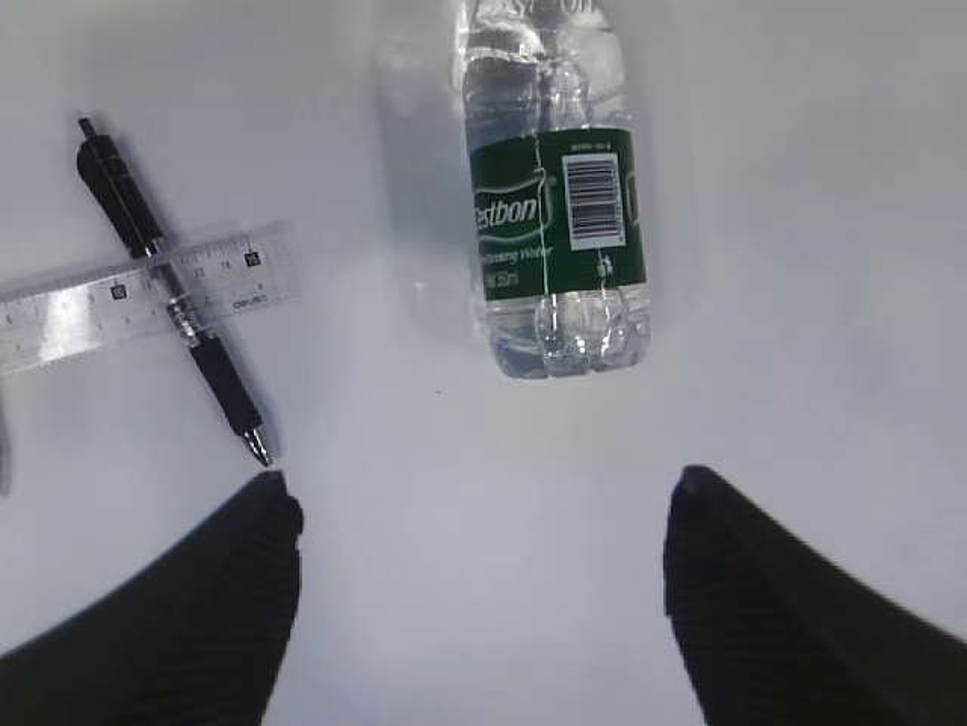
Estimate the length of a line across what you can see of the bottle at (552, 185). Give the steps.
Real span: about 5.5 cm
Edge pixels: (474, 194), (633, 176)
Span in the image = sqrt((633 - 474)^2 + (194 - 176)^2) = 160 px
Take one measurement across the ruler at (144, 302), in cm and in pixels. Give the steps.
Real span: about 2.8 cm
Edge pixels: (134, 262), (152, 334)
Span in the image = sqrt((152 - 134)^2 + (334 - 262)^2) = 74 px
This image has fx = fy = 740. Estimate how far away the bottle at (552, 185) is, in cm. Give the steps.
Distance = focal length * real span / span in the image = 740 * 5.5 / 160 = 25.4 cm
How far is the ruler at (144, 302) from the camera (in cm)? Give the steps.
Distance = focal length * real span / span in the image = 740 * 2.8 / 74 = 28.0 cm
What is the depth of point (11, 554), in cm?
28.9
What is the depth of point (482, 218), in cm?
26.2
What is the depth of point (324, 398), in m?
0.299
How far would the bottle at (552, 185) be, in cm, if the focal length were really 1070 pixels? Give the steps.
Distance = focal length * real span / span in the image = 1070 * 5.5 / 160 = 36.8 cm
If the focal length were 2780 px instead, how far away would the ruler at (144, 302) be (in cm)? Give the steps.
Distance = focal length * real span / span in the image = 2780 * 2.8 / 74 = 105.2 cm
